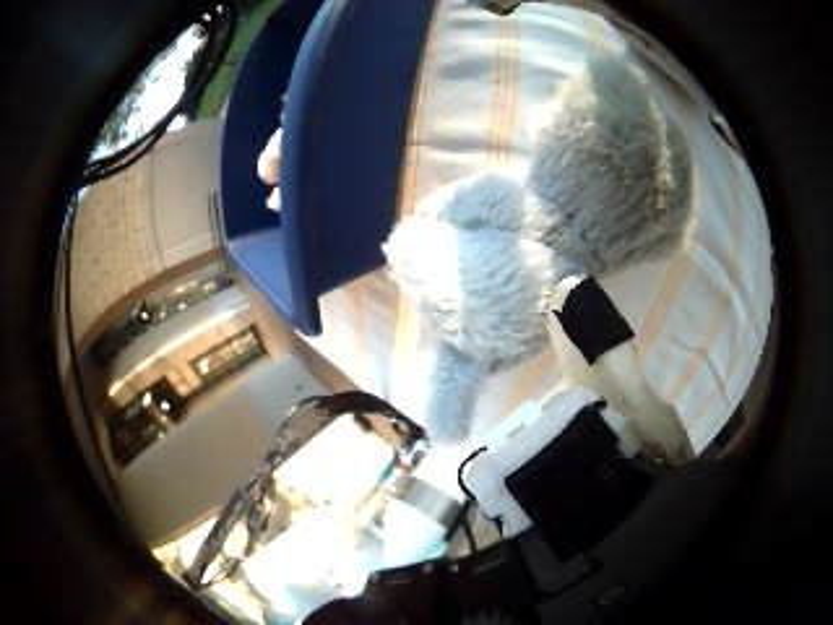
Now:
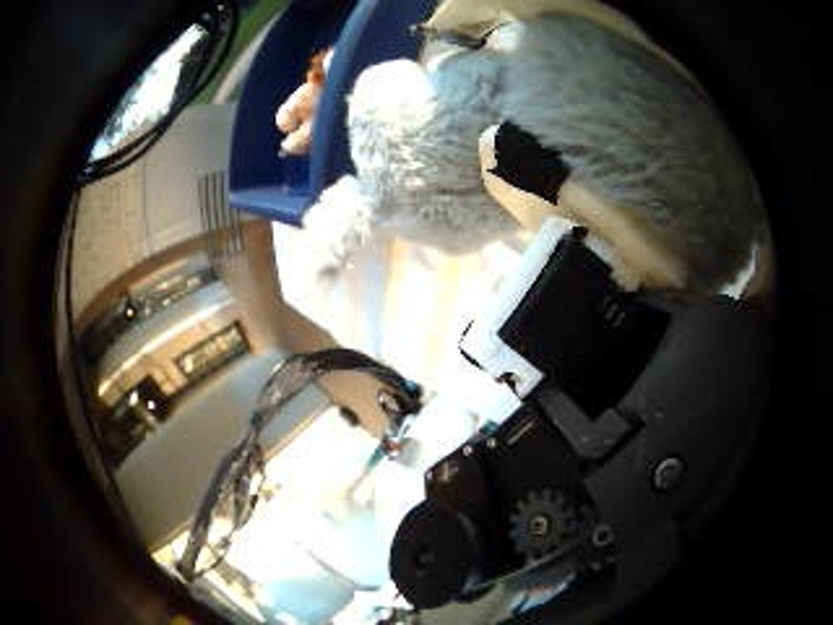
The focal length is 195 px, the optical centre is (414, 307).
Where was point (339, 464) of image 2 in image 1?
[352, 469]
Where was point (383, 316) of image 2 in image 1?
[391, 369]
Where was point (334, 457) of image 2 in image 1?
[347, 462]
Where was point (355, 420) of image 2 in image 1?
[368, 426]
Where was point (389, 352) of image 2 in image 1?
[396, 394]
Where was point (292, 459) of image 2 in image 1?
[306, 463]
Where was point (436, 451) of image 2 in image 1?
[441, 492]
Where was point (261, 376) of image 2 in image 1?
[277, 380]
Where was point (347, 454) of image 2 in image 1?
[360, 459]
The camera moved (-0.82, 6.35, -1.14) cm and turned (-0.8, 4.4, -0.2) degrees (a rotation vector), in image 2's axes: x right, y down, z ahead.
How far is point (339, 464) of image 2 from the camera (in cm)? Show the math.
Same point in image 1: (352, 469)
Lens distortion: too large to triangulate
Estimated depth ≈ 214.7 cm
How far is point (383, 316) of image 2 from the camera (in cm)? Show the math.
Same point in image 1: (391, 369)
Lens distortion: small
Without the rotation = (391, 369) rotated by (0.8, -4.4, 0.2) degrees = (376, 367)
Disparity in y = 367 - 316 = 51 px
Pixels from centre = 367 - 307 = 60 px
Depth = (focal length · move down - pixels from centre · move ahead) / disparity = (195 · 6.35 - 60 · (-1.14)) / 51 = (1238.25 - (-68.4)) / 51 = 1306.65 / 51 = 25.6 cm
